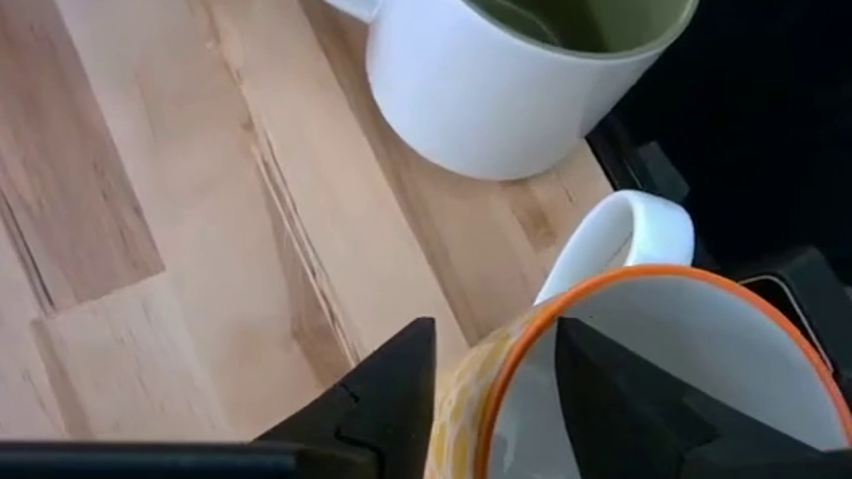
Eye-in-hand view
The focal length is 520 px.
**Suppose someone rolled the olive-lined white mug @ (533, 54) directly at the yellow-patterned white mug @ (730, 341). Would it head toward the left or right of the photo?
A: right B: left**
A

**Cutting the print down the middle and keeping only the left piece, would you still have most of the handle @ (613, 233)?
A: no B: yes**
A

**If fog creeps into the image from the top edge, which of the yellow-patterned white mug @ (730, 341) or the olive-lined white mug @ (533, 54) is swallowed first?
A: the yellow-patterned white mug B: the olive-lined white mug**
B

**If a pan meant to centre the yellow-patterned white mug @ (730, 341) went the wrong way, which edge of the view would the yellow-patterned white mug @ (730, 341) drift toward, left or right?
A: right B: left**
A

